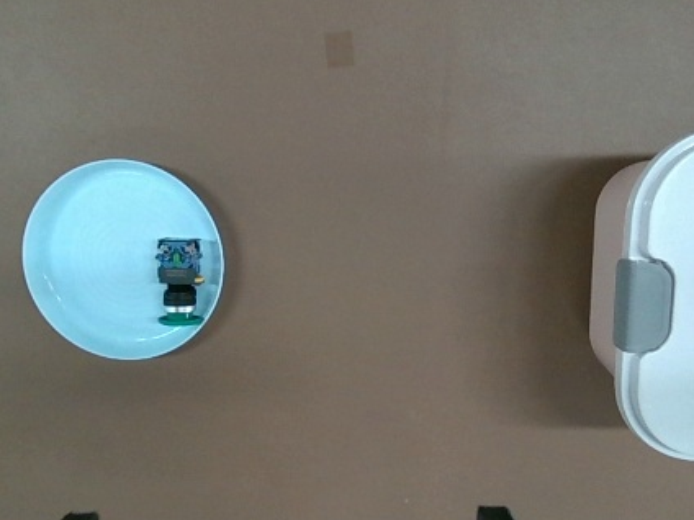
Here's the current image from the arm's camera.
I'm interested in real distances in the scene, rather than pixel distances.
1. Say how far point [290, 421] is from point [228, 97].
around 0.310 m
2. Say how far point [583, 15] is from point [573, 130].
around 0.097 m
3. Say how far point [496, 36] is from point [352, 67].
around 0.127 m
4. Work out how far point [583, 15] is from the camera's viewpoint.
around 0.555 m
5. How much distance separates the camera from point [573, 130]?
around 0.569 m
